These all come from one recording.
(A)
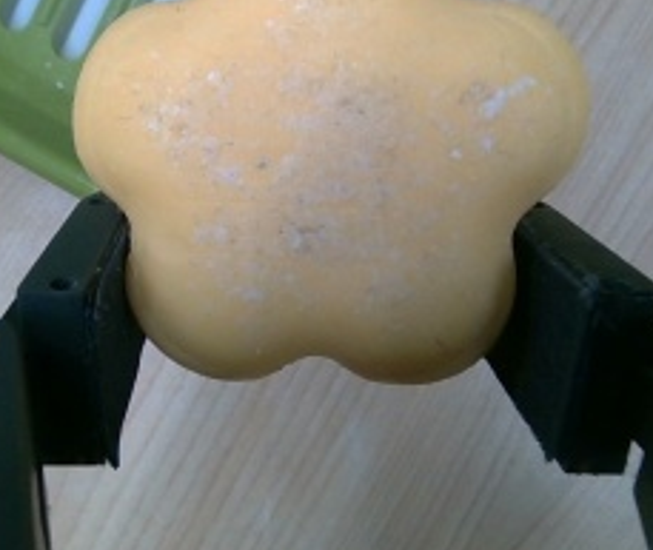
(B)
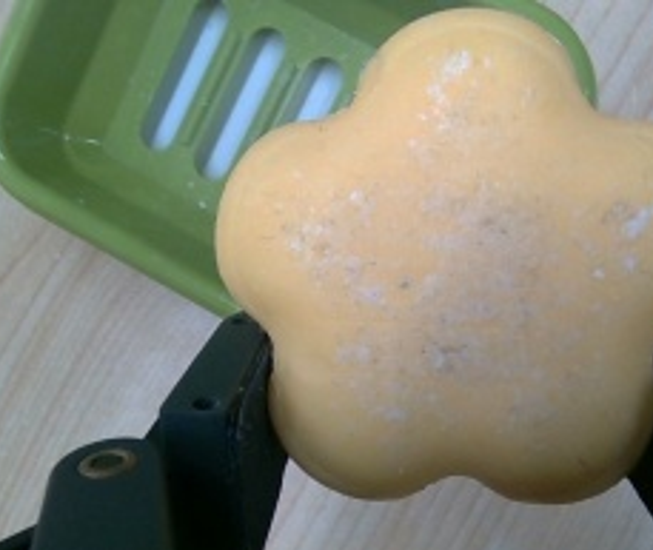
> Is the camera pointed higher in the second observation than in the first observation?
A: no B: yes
B: yes
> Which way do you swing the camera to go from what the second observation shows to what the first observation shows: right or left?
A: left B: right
B: right
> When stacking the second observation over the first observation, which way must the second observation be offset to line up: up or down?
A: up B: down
A: up
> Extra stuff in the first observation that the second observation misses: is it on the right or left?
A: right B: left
A: right
